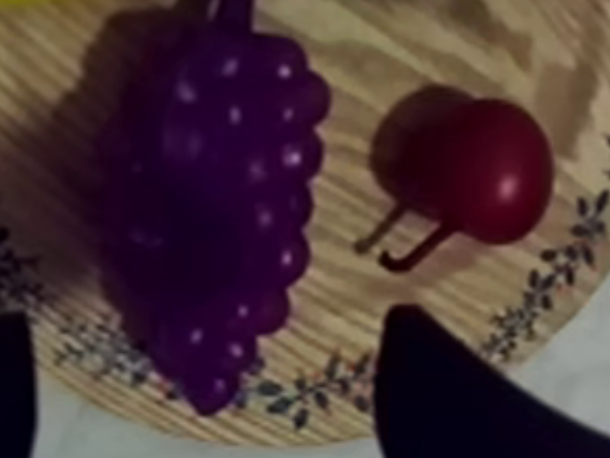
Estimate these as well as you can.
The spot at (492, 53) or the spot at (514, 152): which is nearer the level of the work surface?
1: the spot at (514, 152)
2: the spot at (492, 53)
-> 2: the spot at (492, 53)
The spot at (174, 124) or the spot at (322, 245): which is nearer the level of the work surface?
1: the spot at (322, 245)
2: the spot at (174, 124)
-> 1: the spot at (322, 245)
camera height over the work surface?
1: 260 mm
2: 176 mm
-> 1: 260 mm
